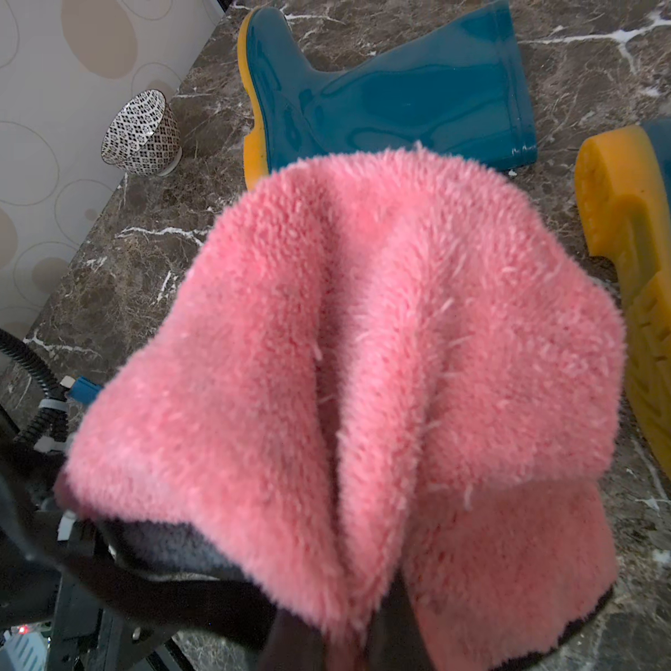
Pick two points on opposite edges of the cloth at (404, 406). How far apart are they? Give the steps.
Physical size ≈ 8.8 cm
Edges: (283, 607), (529, 201)
Size in the image = √((529 − 283)² + (607 − 201)²) = 475 px
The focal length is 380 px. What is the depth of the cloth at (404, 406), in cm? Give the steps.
Distance = focal length × physical size ÷ size in the image = 380 × 8.8 ÷ 475 = 7.0 cm
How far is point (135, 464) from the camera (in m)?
0.069
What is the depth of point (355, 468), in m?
0.070
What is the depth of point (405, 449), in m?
0.071
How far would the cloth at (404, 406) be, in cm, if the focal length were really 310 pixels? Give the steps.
Distance = focal length × physical size ÷ size in the image = 310 × 8.8 ÷ 475 = 5.7 cm
